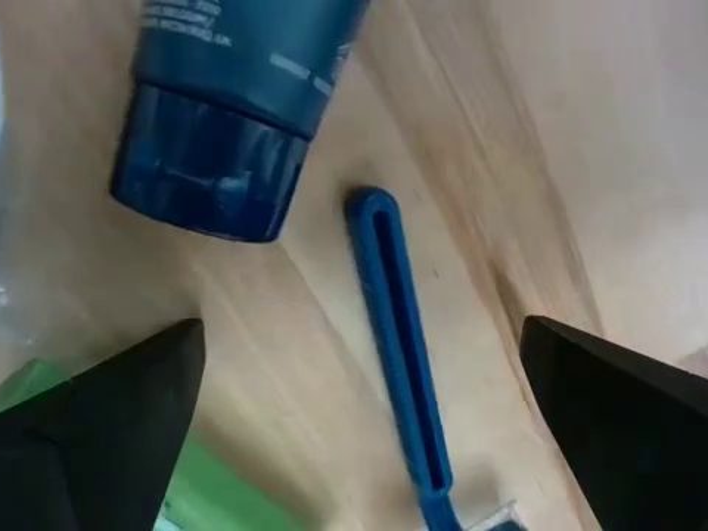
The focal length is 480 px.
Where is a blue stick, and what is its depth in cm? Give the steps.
Pixel: (397, 354)
Edges: (381, 364), (426, 355)
Apparent size = √((426 − 381)² + (364 − 355)²) = 46 px
Real size ≈ 1.1 cm
Depth = focal length × real size / apparent size = 480 × 1.1 / 46 = 11.5 cm
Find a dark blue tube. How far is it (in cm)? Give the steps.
Pixel: (233, 102)
Edges: (134, 85), (319, 124)
Apparent size = √((319 − 134)² + (124 − 85)²) = 189 px
Real size ≈ 2.8 cm
Depth = focal length × real size / apparent size = 480 × 2.8 / 189 = 7.1 cm
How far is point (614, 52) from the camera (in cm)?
9.7
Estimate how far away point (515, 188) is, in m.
0.106
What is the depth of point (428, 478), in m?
0.133
